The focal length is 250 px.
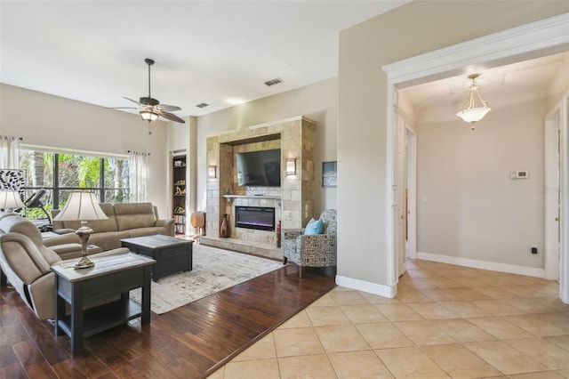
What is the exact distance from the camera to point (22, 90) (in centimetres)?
541

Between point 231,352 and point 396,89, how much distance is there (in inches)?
133

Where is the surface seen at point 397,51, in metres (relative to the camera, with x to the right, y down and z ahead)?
(1.37, -1.68, 3.05)

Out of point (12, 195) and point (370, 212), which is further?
point (12, 195)

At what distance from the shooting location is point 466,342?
2.23 metres

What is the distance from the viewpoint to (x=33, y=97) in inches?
219

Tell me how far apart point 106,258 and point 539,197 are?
5.92 metres

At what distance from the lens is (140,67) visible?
14.5 feet

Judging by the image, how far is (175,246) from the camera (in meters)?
3.88

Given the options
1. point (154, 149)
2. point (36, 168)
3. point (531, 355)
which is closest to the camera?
point (531, 355)

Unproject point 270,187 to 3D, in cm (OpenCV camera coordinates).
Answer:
(-32, -5, 578)

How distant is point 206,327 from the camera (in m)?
2.47

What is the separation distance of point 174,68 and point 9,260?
368cm

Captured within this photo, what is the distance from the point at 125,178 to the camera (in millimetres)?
7285

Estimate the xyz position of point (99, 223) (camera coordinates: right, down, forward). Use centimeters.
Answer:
(-386, 71, 524)

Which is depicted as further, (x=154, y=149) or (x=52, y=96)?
(x=154, y=149)

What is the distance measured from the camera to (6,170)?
468 cm

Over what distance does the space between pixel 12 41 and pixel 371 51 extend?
5.10 m

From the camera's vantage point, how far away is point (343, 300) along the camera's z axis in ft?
10.1

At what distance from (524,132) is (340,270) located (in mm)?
3646

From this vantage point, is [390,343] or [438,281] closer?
[390,343]

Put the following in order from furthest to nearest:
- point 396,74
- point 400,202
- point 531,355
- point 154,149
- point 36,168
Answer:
point 154,149 → point 36,168 → point 400,202 → point 396,74 → point 531,355

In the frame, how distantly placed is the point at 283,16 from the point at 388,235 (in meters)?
3.03
